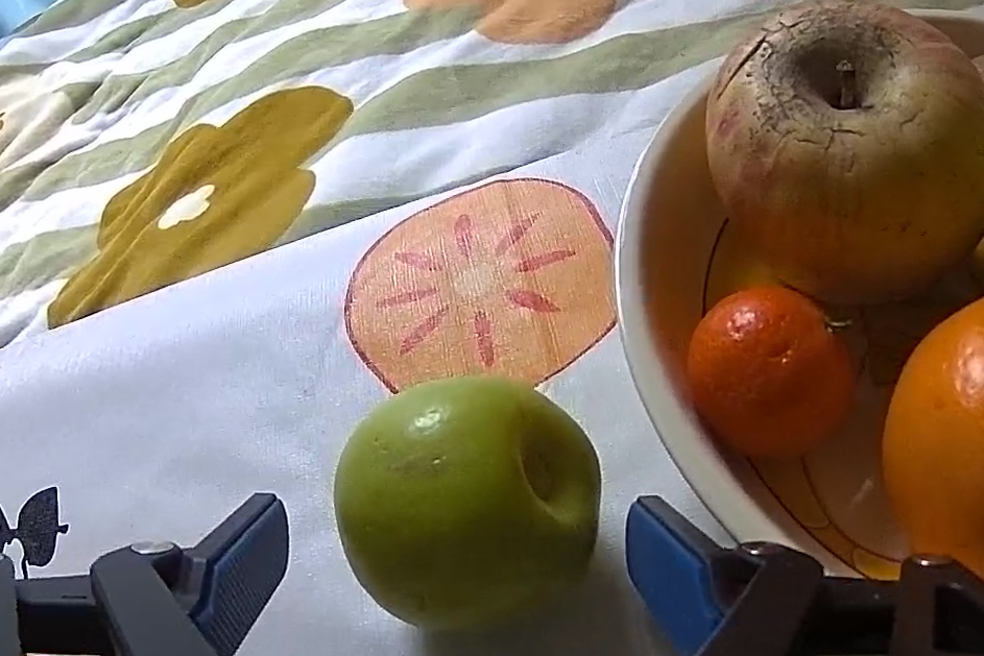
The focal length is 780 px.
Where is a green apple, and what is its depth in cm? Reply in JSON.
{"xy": [466, 486], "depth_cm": 13.7}
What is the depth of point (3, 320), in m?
0.622
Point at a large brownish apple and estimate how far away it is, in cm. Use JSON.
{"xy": [855, 143], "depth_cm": 13.9}
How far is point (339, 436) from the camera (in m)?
0.207
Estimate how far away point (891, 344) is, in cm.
16.8
